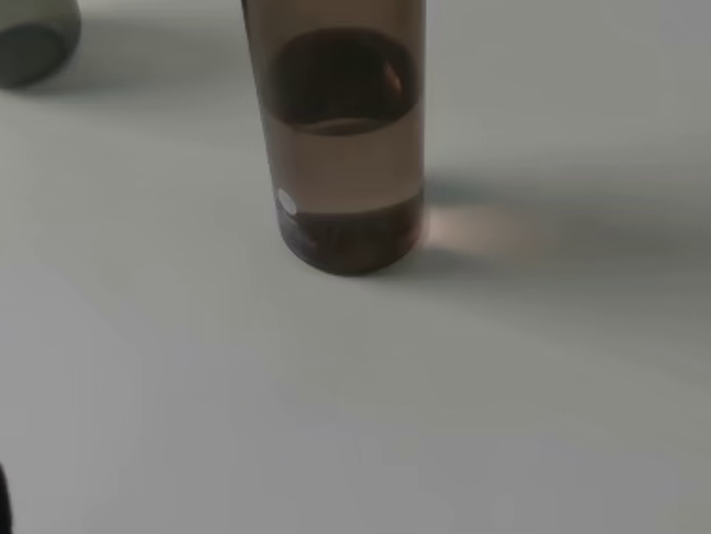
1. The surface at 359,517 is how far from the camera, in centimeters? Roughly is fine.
It's about 38cm away.
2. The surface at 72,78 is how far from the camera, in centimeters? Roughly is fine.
It's about 51cm away.
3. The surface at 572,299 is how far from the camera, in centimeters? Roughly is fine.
It's about 44cm away.
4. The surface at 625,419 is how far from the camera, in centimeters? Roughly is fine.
It's about 40cm away.
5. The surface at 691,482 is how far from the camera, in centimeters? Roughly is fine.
It's about 39cm away.
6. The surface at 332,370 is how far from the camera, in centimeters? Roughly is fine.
It's about 42cm away.
